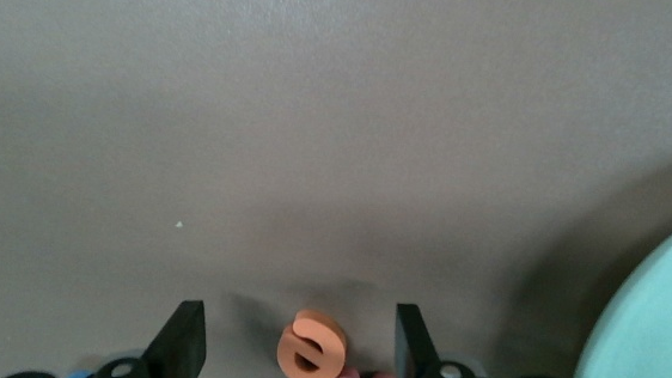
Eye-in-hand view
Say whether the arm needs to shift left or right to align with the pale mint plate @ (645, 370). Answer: Right.
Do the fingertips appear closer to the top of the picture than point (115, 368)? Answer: Yes.
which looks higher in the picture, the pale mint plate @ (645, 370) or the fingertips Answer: The fingertips.
